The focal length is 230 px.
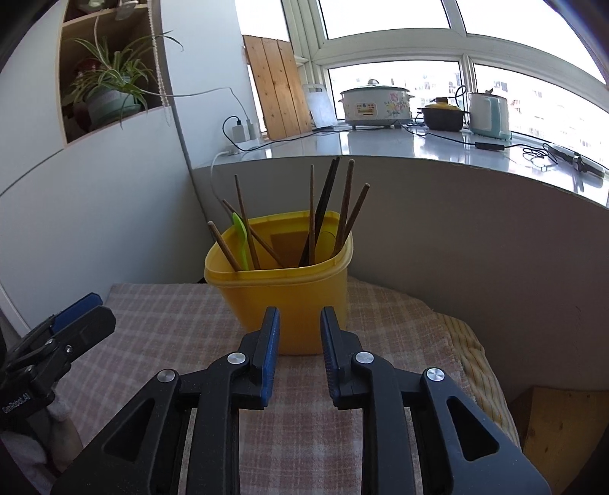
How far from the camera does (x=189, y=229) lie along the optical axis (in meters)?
0.615

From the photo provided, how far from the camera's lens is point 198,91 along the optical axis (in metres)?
0.497

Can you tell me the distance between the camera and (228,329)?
32.0 cm

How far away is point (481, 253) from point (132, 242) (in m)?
0.709

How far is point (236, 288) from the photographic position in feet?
0.653

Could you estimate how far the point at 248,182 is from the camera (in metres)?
0.460

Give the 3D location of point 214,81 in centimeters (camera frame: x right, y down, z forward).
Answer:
(-25.4, -50.8, 52.3)

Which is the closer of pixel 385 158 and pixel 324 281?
pixel 324 281

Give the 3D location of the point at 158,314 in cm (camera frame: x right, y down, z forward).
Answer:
(-26.1, 11.2, 36.6)

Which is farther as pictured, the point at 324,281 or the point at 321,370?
the point at 321,370

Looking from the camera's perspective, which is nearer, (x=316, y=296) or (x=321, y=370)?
(x=316, y=296)

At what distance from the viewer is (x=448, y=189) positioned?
250 mm

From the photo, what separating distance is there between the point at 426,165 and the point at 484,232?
11.9 centimetres

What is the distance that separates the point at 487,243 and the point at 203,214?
67.5cm

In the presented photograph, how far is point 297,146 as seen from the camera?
49.5cm

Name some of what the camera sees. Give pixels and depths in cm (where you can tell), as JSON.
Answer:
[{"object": "kettle", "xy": [489, 114]}, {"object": "cooker", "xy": [375, 107], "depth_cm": 62.3}, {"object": "striped cloth", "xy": [476, 362], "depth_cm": 18.7}, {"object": "plant", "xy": [110, 95]}, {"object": "grey windowsill counter", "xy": [381, 147]}, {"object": "dark pot", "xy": [443, 114], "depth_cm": 56.1}]

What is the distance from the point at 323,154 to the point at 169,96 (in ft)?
1.493

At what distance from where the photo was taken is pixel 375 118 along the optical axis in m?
0.643
